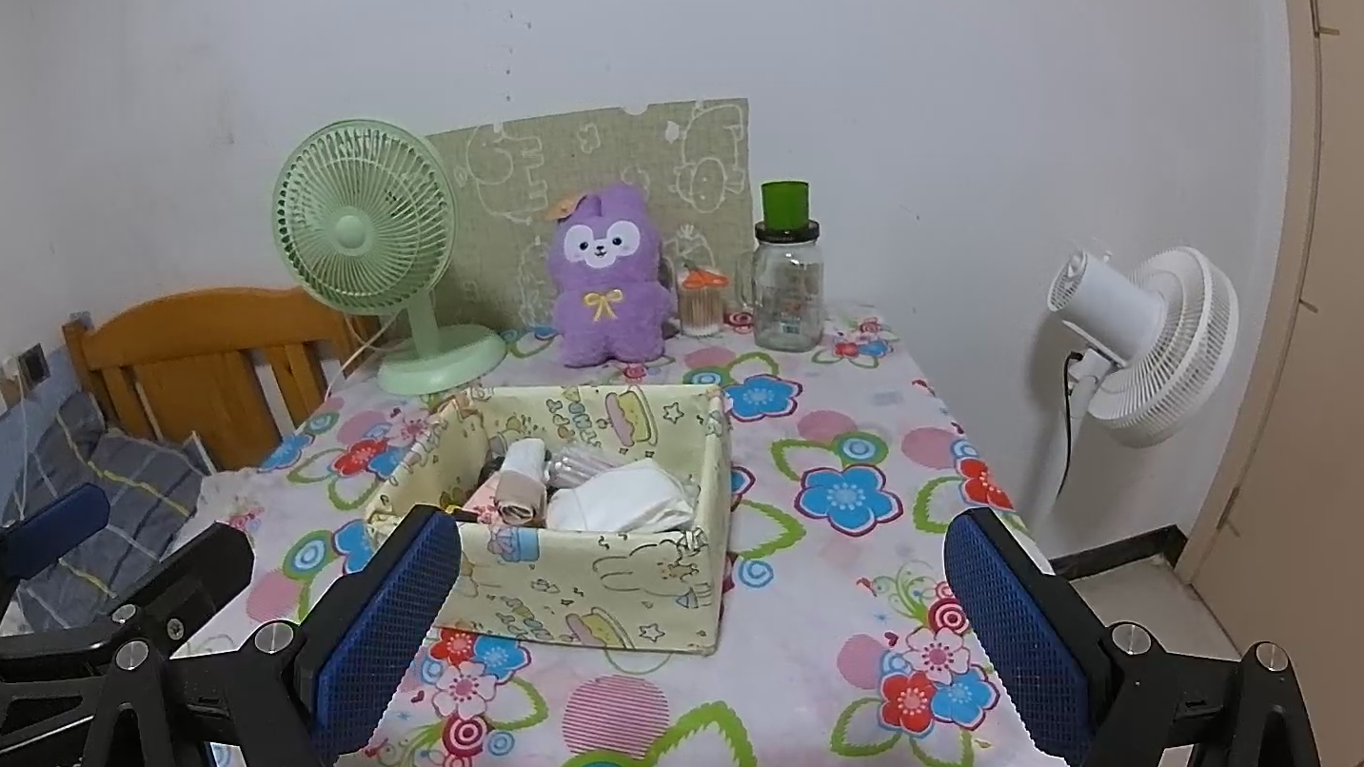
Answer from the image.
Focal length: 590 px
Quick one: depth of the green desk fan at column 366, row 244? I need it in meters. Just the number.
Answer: 0.514
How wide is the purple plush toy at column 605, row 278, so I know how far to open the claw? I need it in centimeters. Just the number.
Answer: 12.6
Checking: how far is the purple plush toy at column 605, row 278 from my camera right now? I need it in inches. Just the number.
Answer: 25.5
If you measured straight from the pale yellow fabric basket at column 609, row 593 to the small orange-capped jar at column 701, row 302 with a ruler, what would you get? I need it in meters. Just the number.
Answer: 0.457
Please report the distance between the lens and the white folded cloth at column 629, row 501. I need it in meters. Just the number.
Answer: 0.321
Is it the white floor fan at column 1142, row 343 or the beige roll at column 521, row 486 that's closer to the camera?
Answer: beige roll
